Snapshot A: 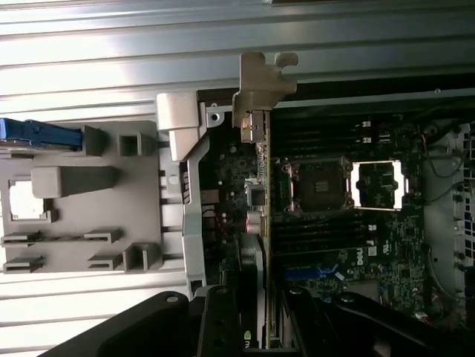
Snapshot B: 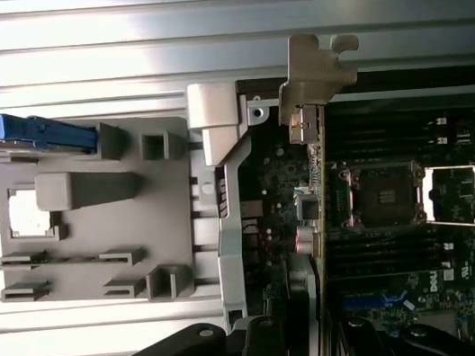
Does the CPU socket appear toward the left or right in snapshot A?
Right
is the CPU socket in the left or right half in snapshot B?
Right
